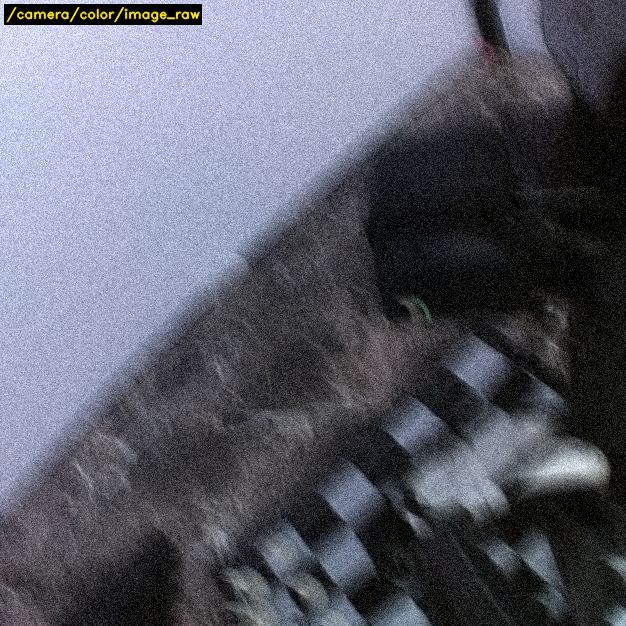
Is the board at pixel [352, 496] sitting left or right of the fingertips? right
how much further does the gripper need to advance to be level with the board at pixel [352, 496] roughly 15.2 centimeters
